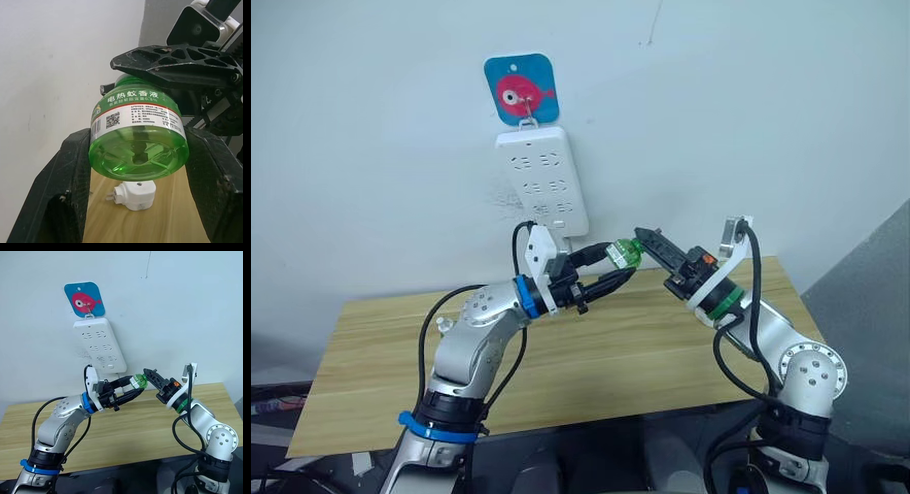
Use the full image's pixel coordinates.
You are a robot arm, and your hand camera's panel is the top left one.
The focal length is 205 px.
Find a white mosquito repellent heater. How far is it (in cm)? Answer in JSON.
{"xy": [134, 195], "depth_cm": 35.0}
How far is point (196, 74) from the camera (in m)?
0.097
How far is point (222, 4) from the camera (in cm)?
14.0
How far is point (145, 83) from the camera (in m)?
0.091
